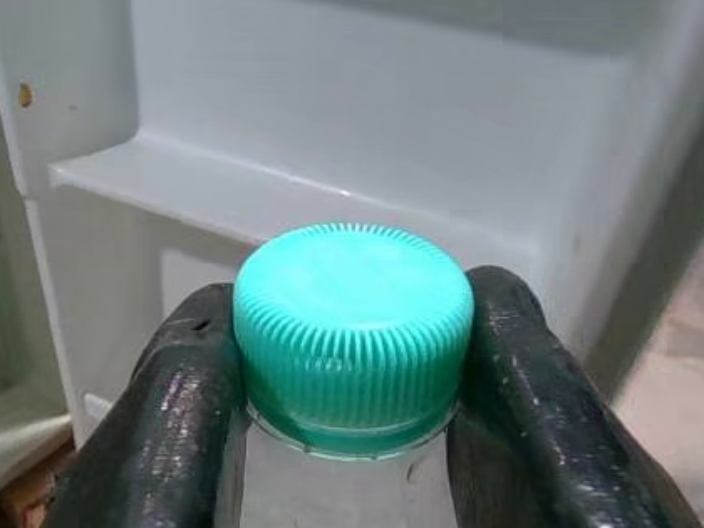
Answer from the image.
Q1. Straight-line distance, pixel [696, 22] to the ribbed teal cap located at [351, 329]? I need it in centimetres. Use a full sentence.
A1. A string stretched from pixel [696, 22] to the ribbed teal cap located at [351, 329] would measure 23.0 cm.

